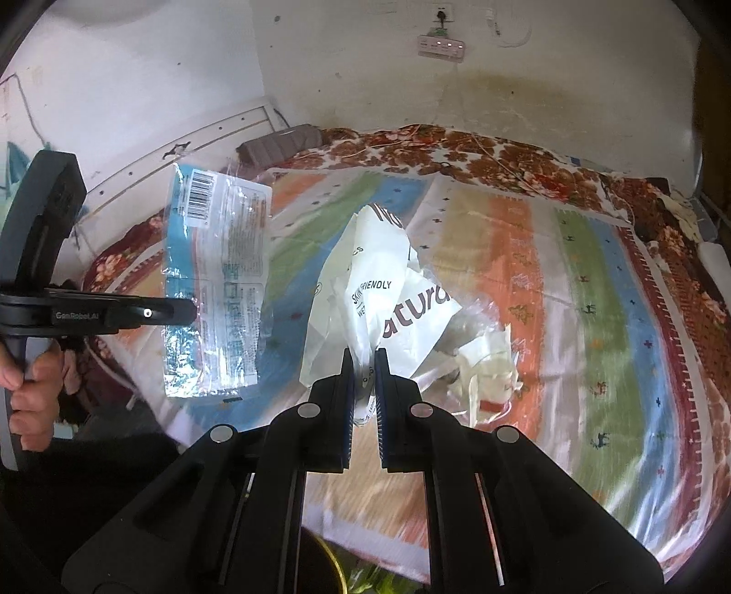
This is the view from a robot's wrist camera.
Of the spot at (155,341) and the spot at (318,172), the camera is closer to the spot at (155,341).
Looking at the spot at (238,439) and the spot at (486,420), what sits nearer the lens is the spot at (238,439).
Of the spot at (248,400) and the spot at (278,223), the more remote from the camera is the spot at (278,223).
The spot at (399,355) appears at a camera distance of 15.3 cm.
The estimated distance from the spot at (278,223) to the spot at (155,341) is 40.6 cm.
